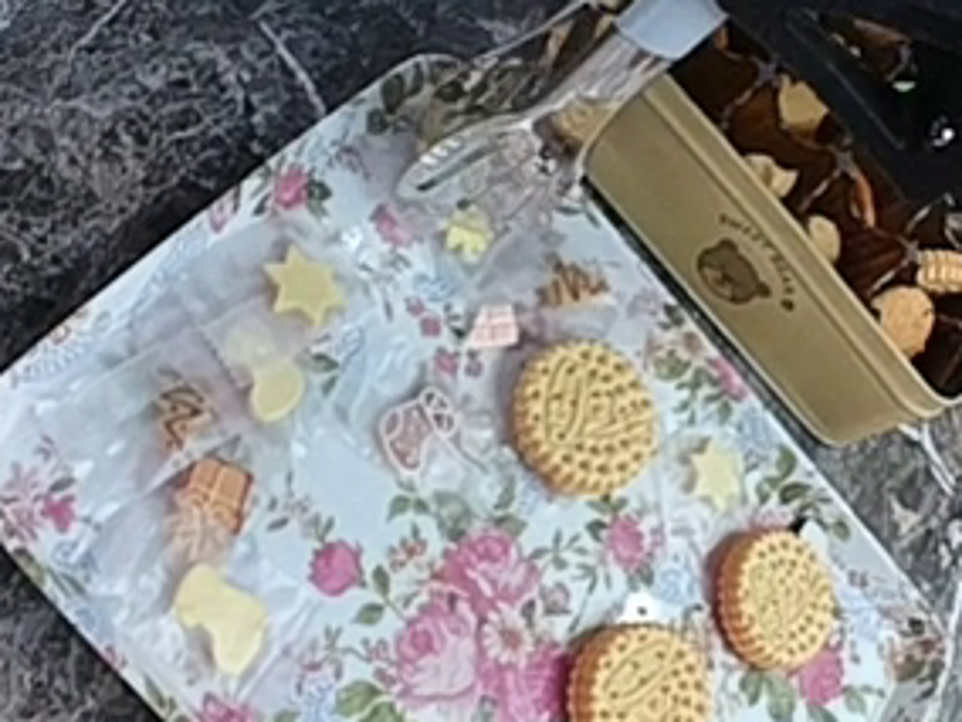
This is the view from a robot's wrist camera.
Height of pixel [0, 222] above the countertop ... 0.000 m
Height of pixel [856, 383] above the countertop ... 0.032 m
